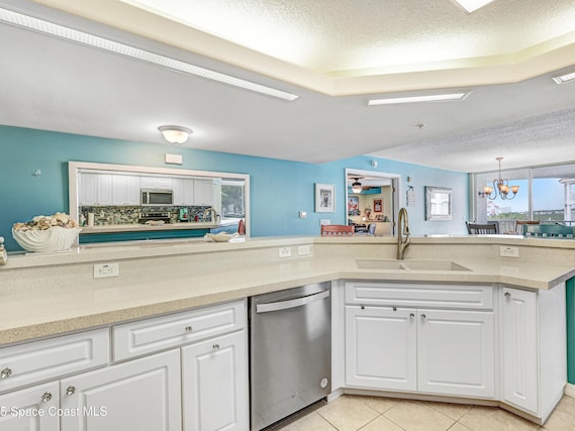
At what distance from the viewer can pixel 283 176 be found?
4.78 meters

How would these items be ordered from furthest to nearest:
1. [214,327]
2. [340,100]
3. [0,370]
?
[340,100] > [214,327] > [0,370]

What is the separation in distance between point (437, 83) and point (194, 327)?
2136mm

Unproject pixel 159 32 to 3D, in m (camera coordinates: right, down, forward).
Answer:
(-0.65, -0.93, 1.50)

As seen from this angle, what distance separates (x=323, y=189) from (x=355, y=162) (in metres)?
0.97

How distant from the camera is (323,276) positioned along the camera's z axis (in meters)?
1.91

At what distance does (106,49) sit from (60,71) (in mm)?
483

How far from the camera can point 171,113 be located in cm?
257

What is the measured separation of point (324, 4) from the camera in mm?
1589

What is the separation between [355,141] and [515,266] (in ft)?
6.98

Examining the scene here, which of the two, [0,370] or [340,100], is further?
[340,100]

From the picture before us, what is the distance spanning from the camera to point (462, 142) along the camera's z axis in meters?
4.78

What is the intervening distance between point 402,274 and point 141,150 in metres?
3.32

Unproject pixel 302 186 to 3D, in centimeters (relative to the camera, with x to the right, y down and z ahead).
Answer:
(26, -50, 500)

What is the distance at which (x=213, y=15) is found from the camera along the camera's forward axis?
5.59 ft

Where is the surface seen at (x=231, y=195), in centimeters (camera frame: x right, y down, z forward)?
(-81, -29, 430)

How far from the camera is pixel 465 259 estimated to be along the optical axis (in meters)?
2.40

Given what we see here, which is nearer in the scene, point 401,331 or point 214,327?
point 214,327

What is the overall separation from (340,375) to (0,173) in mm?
3681

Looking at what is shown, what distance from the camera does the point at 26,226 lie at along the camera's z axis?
1633mm

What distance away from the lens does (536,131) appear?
4.14m

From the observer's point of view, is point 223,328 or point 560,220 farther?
point 560,220

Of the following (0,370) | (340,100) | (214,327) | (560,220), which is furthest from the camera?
(560,220)
